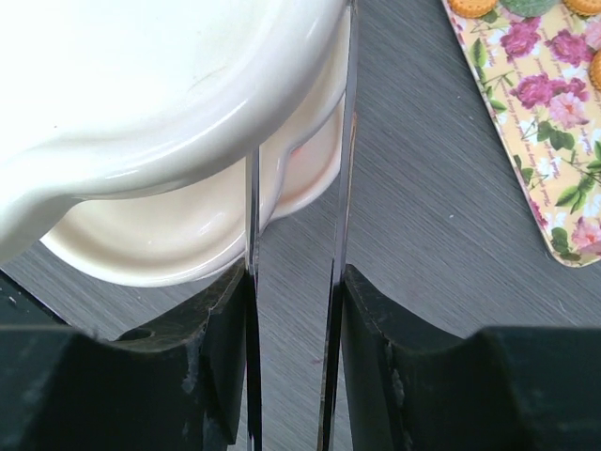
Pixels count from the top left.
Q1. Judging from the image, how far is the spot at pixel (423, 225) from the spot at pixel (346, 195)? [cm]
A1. Approximately 7.5 centimeters.

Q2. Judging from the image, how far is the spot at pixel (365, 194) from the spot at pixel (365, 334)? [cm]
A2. Approximately 25.6 centimeters.

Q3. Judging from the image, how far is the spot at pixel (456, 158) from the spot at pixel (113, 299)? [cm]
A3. Approximately 33.1 centimeters.

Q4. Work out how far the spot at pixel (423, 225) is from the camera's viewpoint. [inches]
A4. Approximately 12.9 inches.

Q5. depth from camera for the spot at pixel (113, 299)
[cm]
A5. Approximately 32.2 centimeters.

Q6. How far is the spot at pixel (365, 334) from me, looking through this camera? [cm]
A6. Approximately 8.1 centimeters.

